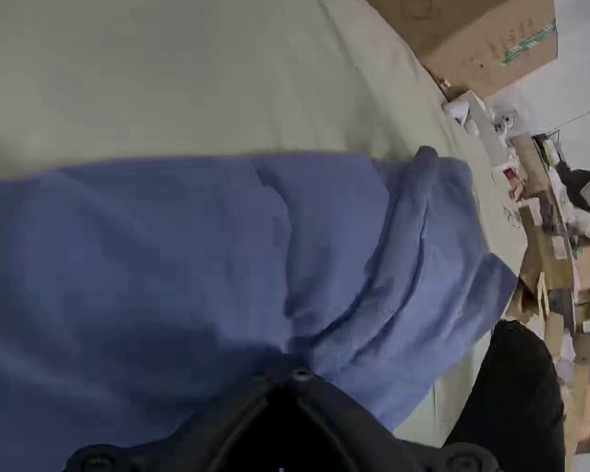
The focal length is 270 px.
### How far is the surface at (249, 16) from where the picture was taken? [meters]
0.190

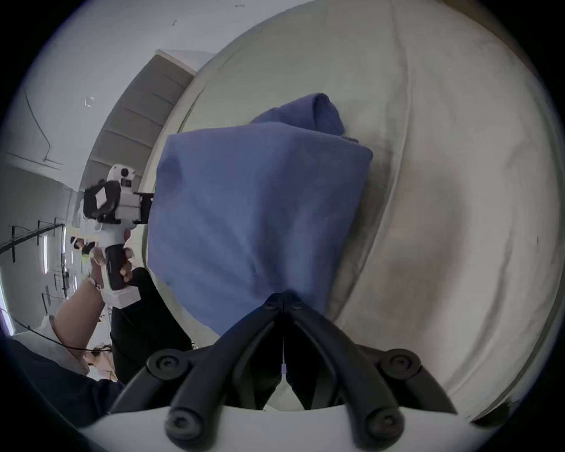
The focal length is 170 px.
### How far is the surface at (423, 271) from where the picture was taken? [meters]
0.071

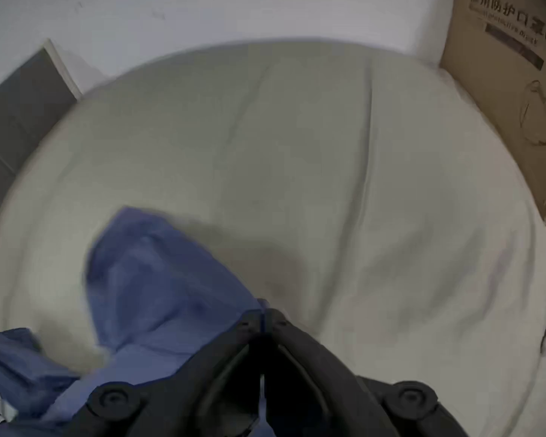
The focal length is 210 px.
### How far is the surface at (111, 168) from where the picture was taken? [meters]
0.279

